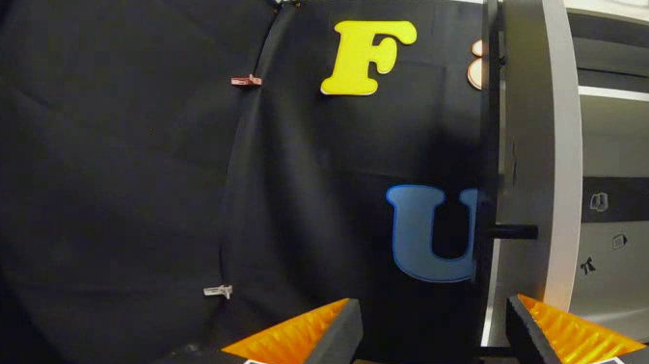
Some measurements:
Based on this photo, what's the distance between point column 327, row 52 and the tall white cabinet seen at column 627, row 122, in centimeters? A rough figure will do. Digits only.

92

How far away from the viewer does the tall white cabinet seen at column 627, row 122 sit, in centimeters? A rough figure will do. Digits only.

37

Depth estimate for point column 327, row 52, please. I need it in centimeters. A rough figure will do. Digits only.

97

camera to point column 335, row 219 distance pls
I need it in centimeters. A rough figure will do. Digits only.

92

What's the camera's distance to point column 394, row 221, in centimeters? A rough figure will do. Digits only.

89

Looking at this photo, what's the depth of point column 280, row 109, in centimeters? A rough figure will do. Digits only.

96

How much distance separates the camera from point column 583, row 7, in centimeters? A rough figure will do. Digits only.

29

